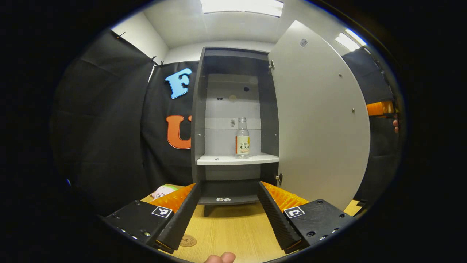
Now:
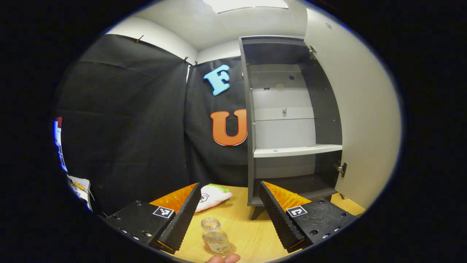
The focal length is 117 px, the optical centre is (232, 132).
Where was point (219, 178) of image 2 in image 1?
[174, 178]
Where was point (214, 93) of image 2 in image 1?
[172, 96]
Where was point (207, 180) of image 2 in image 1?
[163, 180]
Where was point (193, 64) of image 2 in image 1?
[159, 63]
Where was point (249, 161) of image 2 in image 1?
[192, 166]
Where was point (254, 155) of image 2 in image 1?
[197, 163]
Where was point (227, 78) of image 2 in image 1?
[187, 82]
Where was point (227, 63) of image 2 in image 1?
[190, 67]
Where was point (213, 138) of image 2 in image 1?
[168, 141]
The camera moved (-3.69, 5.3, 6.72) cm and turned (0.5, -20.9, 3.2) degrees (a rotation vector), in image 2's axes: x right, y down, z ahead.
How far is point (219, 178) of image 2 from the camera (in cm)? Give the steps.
Same point in image 1: (174, 178)
Lens distortion: too large to triangulate
Depth by eye ≈ 82.0 cm
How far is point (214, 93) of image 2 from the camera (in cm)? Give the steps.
Same point in image 1: (172, 96)
Lens distortion: too large to triangulate
Depth by eye ≈ 91.0 cm
